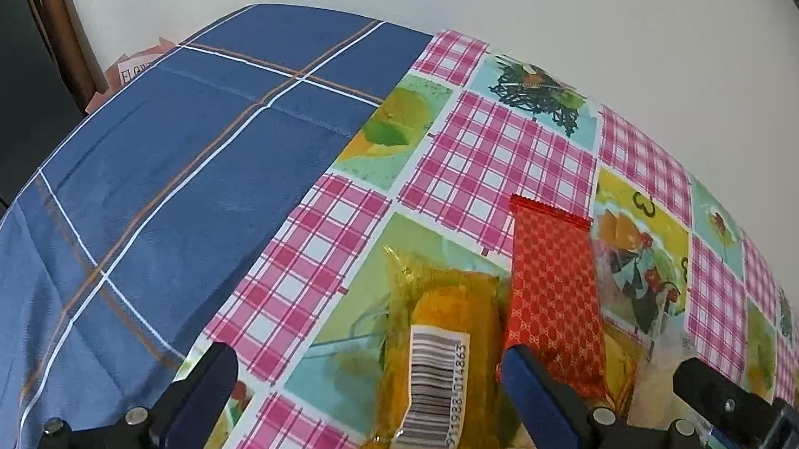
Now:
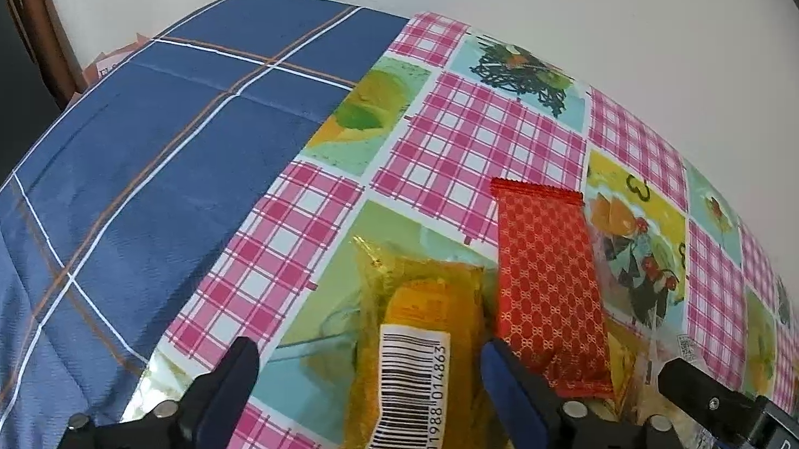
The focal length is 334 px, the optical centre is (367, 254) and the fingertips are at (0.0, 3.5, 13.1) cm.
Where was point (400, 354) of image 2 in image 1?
[427, 351]
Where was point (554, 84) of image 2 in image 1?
[568, 103]
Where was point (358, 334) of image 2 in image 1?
[386, 335]
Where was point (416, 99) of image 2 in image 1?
[438, 117]
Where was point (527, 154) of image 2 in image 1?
[540, 172]
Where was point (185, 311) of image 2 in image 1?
[222, 311]
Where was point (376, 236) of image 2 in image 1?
[403, 246]
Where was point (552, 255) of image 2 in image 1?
[560, 268]
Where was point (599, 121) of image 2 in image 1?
[609, 140]
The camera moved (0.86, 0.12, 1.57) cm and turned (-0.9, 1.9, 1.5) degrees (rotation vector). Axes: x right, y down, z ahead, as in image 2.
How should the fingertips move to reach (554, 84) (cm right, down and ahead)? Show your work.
Match in image 1: (568, 103)
Lens distortion: too large to triangulate
Estimated depth ≈ 21.7 cm
Right of the camera ≈ 15.4 cm
Down from the camera ≈ -14.0 cm
From the fingertips = (right, down, depth) − fingertips = (15.4, -14.0, 21.7) − (0.0, 3.5, 13.1) = (15.4, -17.5, 8.6) cm
Is that point where the fingertips would close? no
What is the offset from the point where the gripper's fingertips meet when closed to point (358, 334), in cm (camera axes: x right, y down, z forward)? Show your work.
Match in image 1: (386, 335)
Lens distortion: small
Without the rotation = (386, 335) rotated by (0.9, -1.9, -1.5) degrees = (377, 329)
Shift in x = 377 − 358 = 19 px
Pixels from centre = 377 − 367 = 10 px
Depth = (focal length × move right − pixels from centre × move ahead) ÷ shift = (334 × 0.86 − 10 × 1.57) ÷ 19 = (287.24 − 15.7) ÷ 19 = 271.54 ÷ 19 = 14.3 cm
Right of the camera = (x − centre x) × depth ÷ focal length = (358 − 367) × 14.3 ÷ 334 = -0.4 cm
Down from the camera = (y − centre y) × depth ÷ focal length = (334 − 254) × 14.3 ÷ 334 = 3.4 cm
From the fingertips = (right, down, depth) − fingertips = (-0.4, 3.4, 14.3) − (0.0, 3.5, 13.1) = (-0.4, -0.1, 1.2) cm
Is that point where the fingertips would close? maybe
